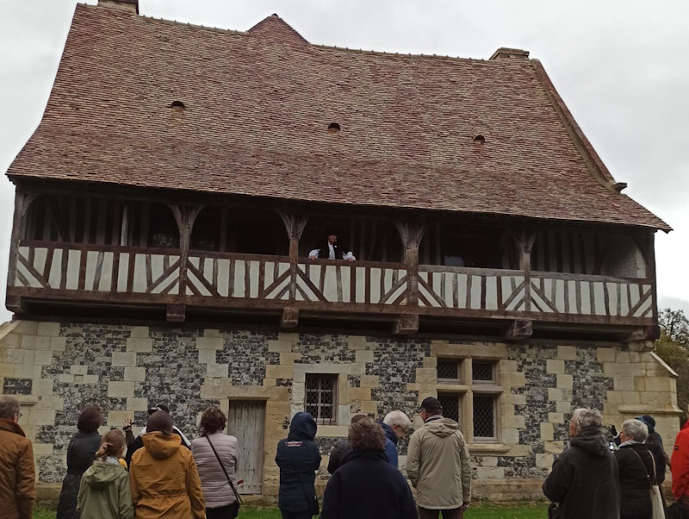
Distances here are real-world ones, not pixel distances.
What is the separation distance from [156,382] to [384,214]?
4.37 meters

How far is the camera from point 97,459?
4.65m

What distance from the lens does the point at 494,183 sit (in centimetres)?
1321

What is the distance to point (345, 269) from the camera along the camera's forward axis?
11711mm

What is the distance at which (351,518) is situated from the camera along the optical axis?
367 centimetres

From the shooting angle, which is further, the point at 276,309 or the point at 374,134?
the point at 374,134

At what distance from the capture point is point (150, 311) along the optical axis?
11578 millimetres

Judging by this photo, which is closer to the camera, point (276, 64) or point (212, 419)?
point (212, 419)

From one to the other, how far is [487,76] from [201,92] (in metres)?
6.48

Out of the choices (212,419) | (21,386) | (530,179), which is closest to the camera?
(212,419)

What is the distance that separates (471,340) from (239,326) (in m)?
3.88

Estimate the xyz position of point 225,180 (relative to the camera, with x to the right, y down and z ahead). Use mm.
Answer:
(-1847, -1220, 11617)

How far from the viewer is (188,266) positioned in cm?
1123

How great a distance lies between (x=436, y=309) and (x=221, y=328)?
11.1 feet

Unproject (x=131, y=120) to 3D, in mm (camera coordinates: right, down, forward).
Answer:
(-3677, -2399, 12945)

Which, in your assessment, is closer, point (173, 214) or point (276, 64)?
point (173, 214)

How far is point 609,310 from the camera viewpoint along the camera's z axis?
12.4 metres

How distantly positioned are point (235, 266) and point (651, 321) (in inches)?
274

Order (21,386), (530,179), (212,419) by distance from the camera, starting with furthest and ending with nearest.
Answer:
(530,179)
(21,386)
(212,419)

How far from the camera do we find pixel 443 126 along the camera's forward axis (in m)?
14.8

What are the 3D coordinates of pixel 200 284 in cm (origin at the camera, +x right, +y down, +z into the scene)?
(-215, 37, 1119)

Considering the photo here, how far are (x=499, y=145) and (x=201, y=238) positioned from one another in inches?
239

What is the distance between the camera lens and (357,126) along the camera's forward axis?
14.3 m
